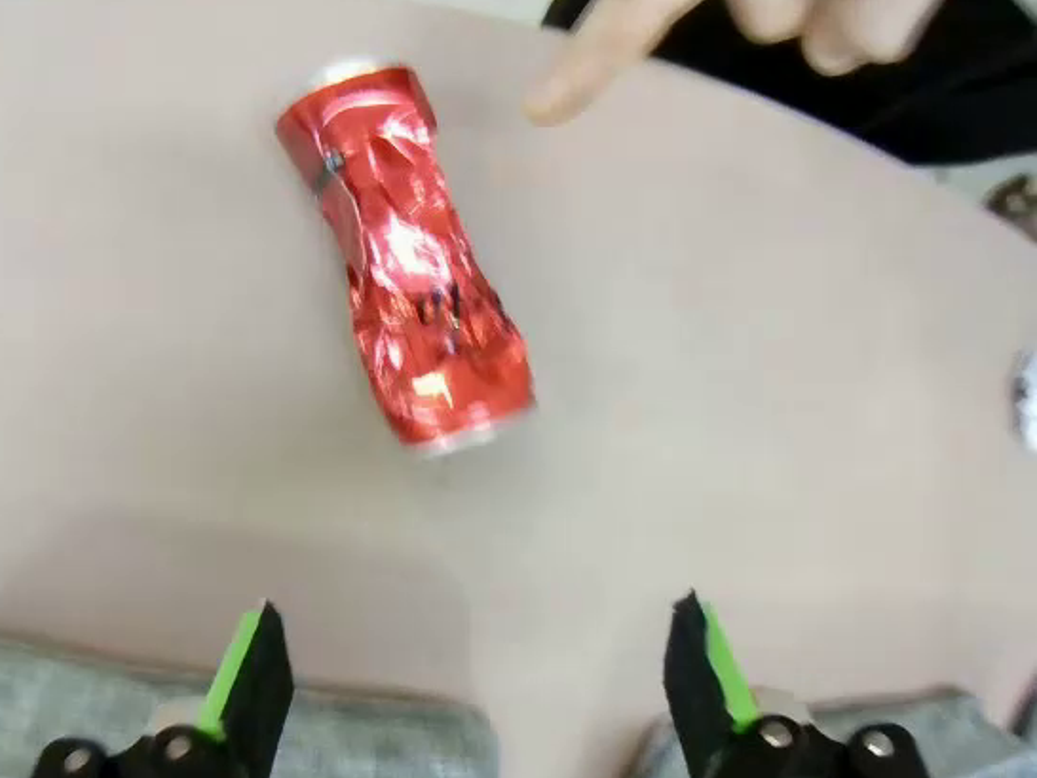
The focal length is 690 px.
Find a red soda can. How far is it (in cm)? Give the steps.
Position in the image: (409, 331)
Edge pixels: (346, 280), (464, 233)
Span in pixels = √((464 − 346)² + (280 − 233)²) = 127 px
Real span ≈ 4.1 cm
Distance from the camera = focal length × real span ÷ span in pixels = 690 × 4.1 ÷ 127 = 22.3 cm
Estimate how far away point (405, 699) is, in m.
0.287
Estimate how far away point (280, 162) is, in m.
0.238
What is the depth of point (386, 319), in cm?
21.4
